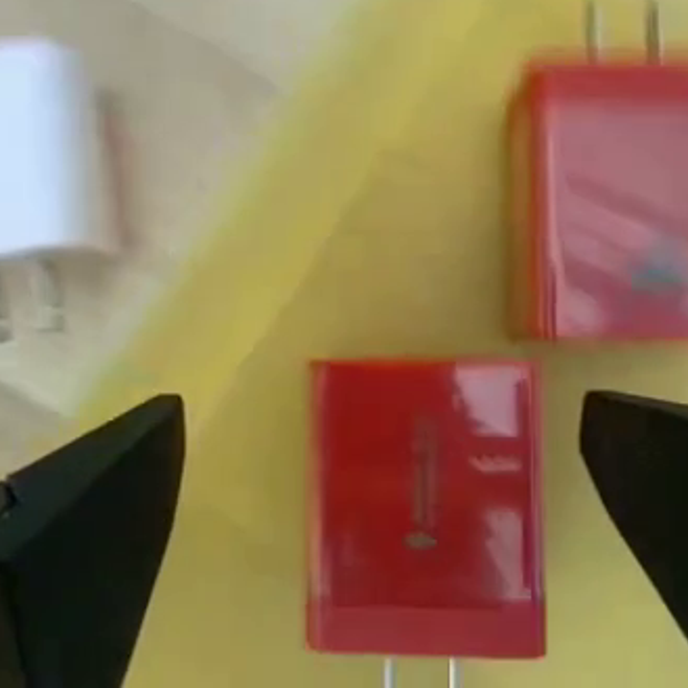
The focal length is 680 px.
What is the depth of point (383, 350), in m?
0.157
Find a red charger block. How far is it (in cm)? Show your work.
Position in the image: (425, 540)
Endpoints: (310, 509), (540, 509)
Size in pixels = 540 - 310 = 230 px
Physical size ~ 4.0 cm
Depth = focal length * physical size / size in pixels = 680 * 4.0 / 230 = 11.8 cm
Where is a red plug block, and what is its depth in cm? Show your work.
Position in the image: (638, 134)
Endpoints: (637, 61), (640, 337)
Size in pixels = sqrt((640 - 637)**2 + (337 - 61)**2) = 276 px
Physical size ~ 5.1 cm
Depth = focal length * physical size / size in pixels = 680 * 5.1 / 276 = 12.6 cm
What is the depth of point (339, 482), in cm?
11.9
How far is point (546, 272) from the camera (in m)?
0.126
